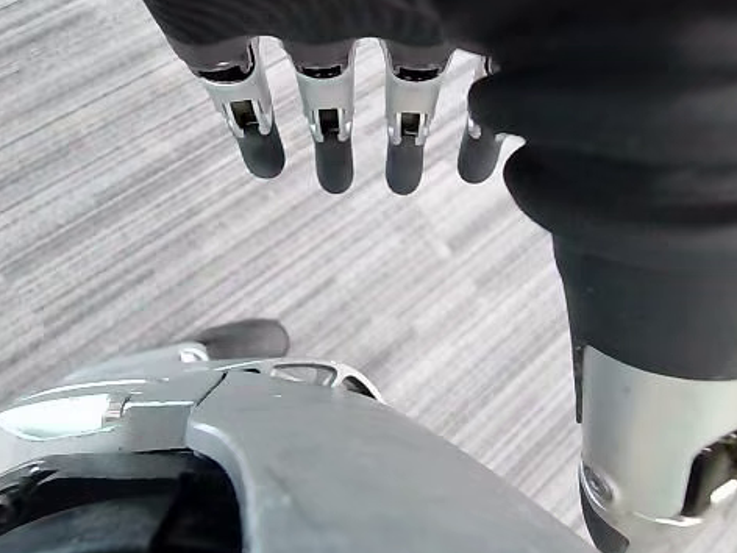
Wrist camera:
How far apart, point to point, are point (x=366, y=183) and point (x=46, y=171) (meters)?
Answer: 0.366
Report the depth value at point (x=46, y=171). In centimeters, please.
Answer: 54.6
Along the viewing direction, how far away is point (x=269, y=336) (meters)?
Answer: 0.565
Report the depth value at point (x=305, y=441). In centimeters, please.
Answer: 7.8
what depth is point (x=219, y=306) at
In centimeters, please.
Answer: 56.9
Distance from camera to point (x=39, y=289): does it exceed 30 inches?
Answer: No.
